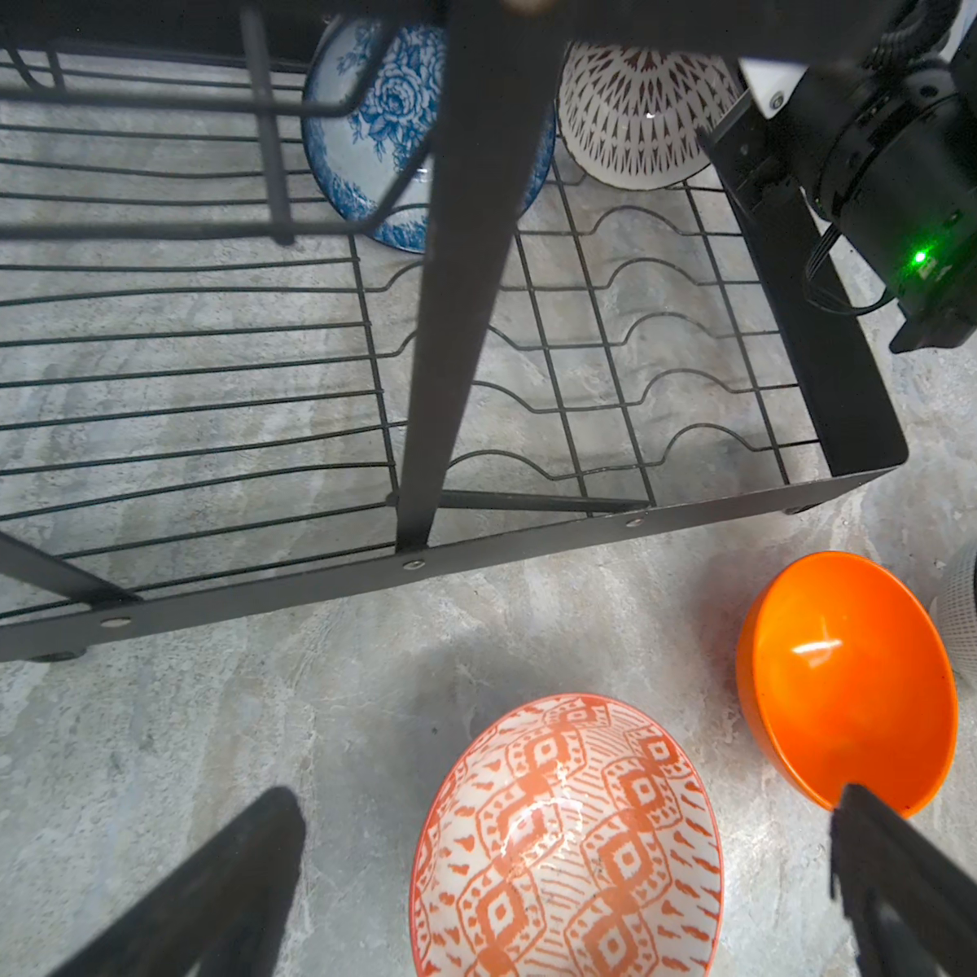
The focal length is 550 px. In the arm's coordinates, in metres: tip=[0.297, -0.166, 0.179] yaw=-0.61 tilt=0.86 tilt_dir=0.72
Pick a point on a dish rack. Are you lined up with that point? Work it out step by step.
Dish rack: at (192, 412)
Spot straight below the gripper: (475, 766)
Offset right in the picture ≈ -0.134 m
Offset up in the picture ≈ 0.142 m
Picture right, in the arm's axes = (cos(yaw), sin(yaw)) = (cos(-0.61), sin(-0.61)) = (0.820, -0.573)
Picture up, in the arm's axes = (-sin(yaw), cos(yaw)) = (0.573, 0.820)
Move = offset right × picture right + offset up × picture up = -0.134 × (0.820, -0.573) + 0.142 × (0.573, 0.820) = (-0.029, 0.193) m
Target = tip + move = (0.297, -0.166) + (-0.029, 0.193) = (0.268, 0.027) m
Distance to move = √((-0.029)² + 0.193²) = 0.195 m
Lined up (within 0.02 m)? 0.195 ≥ 0.02, so no
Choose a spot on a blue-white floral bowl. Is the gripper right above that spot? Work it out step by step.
Blue-white floral bowl: at (361, 147)
Spot straight below the gripper: (475, 766)
Offset right in the picture ≈ -0.072 m
Offset up in the picture ≈ 0.271 m
Picture right, in the arm's axes = (cos(yaw), sin(yaw)) = (cos(-0.61), sin(-0.61)) = (0.820, -0.573)
Picture up, in the arm's axes = (-sin(yaw), cos(yaw)) = (0.573, 0.820)
Move = offset right × picture right + offset up × picture up = -0.072 × (0.820, -0.573) + 0.271 × (0.573, 0.820) = (0.096, 0.263) m
Target = tip + move = (0.297, -0.166) + (0.096, 0.263) = (0.393, 0.097) m
Distance to move = √(0.096² + 0.263²) = 0.280 m
Lined up (within 0.02 m)? 0.280 ≥ 0.02, so no
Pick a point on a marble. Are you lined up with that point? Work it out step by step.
Marble: at (7, 795)
Spot straight below the gripper: (475, 766)
Offset right in the picture ≈ -0.165 m
Offset up in the picture ≈ -0.008 m
Picture right, in the arm's axes = (cos(yaw), sin(yaw)) = (cos(-0.61), sin(-0.61)) = (0.820, -0.573)
Picture up, in the arm's axes = (-sin(yaw), cos(yaw)) = (0.573, 0.820)
Move = offset right × picture right + offset up × picture up = -0.165 × (0.820, -0.573) + (-0.008) × (0.573, 0.820) = (-0.140, 0.088) m
Target = tip + move = (0.297, -0.166) + (-0.140, 0.088) = (0.157, -0.078) m
Distance to move = √((-0.140)² + 0.088²) = 0.165 m
Lined up (within 0.02 m)? 0.165 ≥ 0.02, so no
